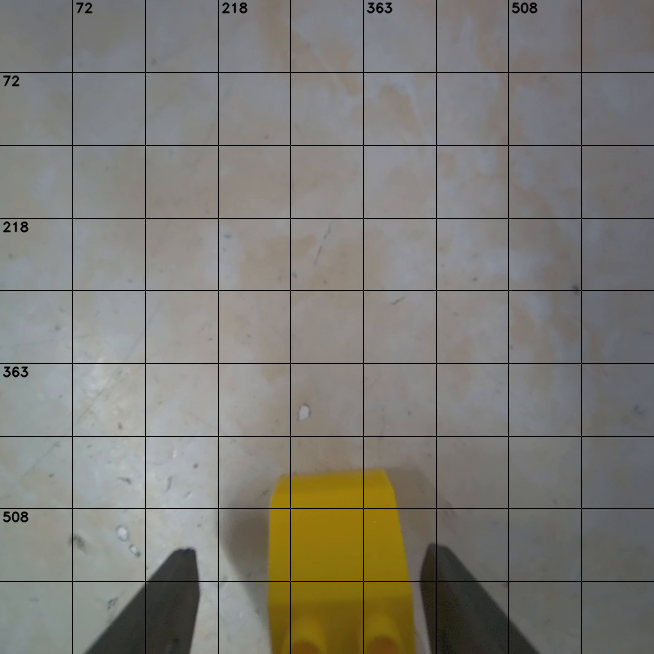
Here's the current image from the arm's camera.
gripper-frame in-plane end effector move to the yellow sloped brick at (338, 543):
5 mm right, 12 mm up
